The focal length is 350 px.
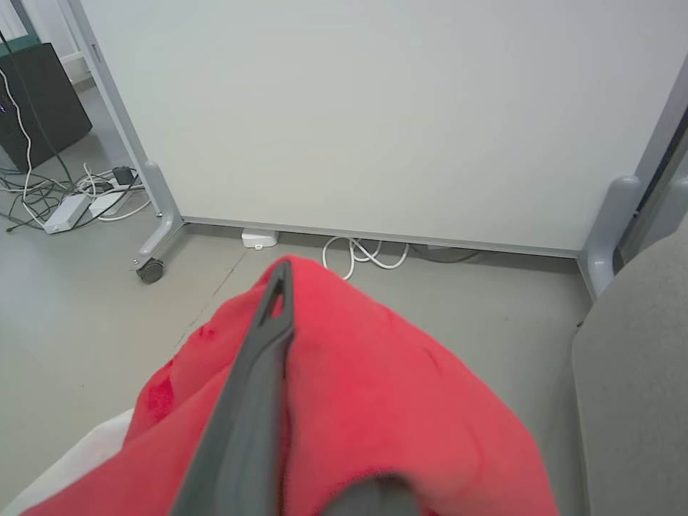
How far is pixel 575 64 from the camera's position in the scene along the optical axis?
0.51 meters

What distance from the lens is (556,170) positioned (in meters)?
0.62

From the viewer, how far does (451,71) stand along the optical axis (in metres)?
0.55

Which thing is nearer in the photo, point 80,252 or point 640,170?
point 640,170

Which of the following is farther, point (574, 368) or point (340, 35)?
point (340, 35)

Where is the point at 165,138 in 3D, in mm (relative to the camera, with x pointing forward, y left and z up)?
(751, 409, 274)

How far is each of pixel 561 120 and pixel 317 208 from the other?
0.46 metres

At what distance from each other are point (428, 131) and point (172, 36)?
495mm

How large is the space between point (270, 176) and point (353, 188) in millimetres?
187

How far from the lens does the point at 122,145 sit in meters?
1.60

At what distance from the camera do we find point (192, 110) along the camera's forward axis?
2.257ft

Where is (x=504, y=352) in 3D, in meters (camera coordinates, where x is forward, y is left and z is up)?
(0.649, -0.279, -0.167)

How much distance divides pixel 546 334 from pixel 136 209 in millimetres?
1196

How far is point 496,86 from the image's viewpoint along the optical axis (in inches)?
21.70

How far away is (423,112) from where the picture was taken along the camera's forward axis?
0.60 m

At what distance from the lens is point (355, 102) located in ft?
2.01

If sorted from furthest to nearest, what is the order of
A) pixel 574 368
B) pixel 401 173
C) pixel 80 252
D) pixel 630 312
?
1. pixel 80 252
2. pixel 401 173
3. pixel 574 368
4. pixel 630 312

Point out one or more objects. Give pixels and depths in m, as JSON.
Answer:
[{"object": "power strip", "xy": [67, 213], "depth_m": 1.078}, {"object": "dark box", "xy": [22, 100], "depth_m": 1.383}]
